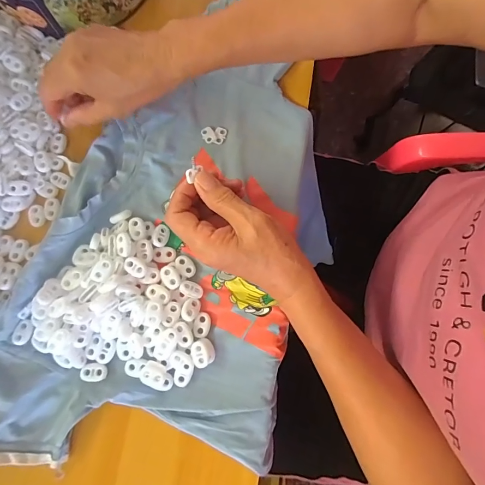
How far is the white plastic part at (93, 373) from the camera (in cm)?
30.4
